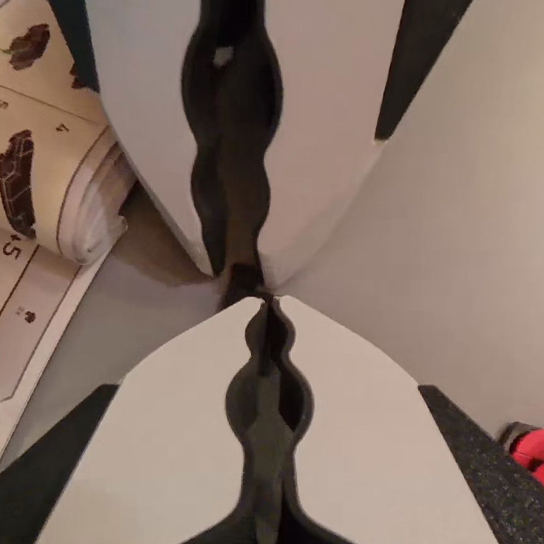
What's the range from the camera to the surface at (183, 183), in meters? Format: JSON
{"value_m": 0.129}

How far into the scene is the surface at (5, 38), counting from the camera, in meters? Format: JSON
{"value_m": 0.171}

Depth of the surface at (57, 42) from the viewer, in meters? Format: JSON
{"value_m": 0.170}

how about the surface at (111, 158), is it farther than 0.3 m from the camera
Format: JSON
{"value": false}

